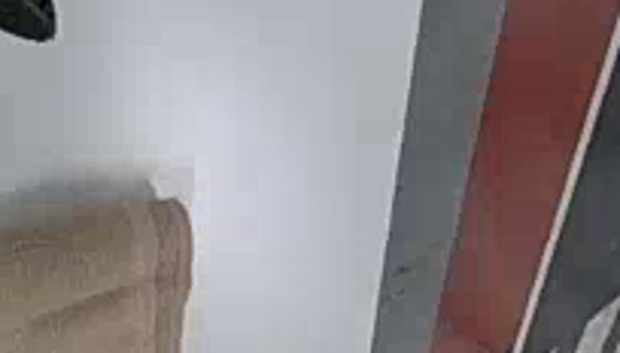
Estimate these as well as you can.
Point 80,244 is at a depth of 33 cm.
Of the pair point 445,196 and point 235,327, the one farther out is point 445,196.
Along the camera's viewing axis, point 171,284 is 37 cm out.
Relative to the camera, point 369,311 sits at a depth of 57 cm.
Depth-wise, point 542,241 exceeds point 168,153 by 280 cm.
